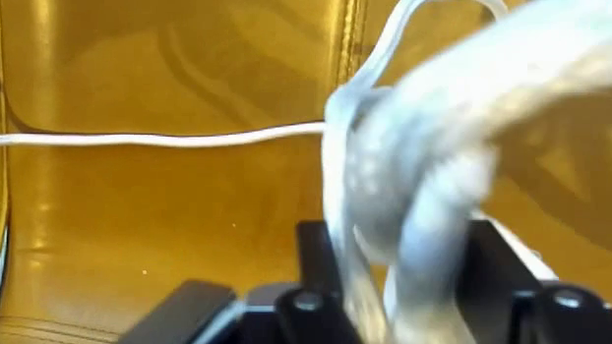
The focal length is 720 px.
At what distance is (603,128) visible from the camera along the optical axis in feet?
1.37

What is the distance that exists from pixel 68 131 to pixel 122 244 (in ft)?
0.27

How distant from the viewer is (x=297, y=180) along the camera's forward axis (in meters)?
0.45

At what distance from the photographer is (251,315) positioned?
128 millimetres

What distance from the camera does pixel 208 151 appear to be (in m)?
0.45

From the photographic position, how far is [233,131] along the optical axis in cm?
44.5

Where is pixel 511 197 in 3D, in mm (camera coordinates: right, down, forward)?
(122, 15, 435)

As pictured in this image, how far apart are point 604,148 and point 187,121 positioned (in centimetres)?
24.6

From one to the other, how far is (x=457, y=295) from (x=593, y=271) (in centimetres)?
31.6

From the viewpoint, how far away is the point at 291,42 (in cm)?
42.6

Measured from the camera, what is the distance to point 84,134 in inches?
17.92

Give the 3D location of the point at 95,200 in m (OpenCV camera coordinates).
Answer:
(-0.138, 0.018, 0.467)

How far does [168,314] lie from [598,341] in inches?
2.70

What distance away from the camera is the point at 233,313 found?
12.5cm

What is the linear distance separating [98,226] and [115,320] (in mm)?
64

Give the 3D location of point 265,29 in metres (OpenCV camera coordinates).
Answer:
(-0.024, -0.083, 0.425)

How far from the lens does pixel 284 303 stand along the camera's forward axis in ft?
0.41

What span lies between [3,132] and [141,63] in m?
0.11
